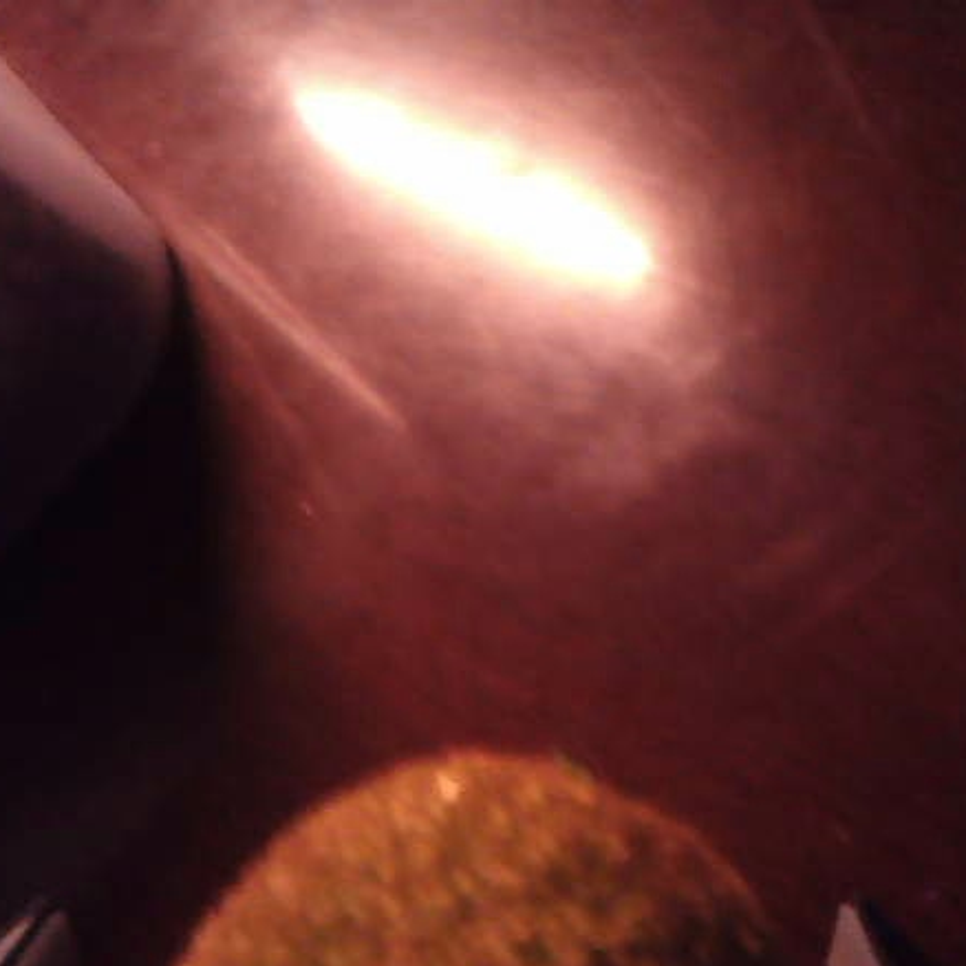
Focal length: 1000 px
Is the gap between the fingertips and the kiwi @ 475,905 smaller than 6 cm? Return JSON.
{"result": true}

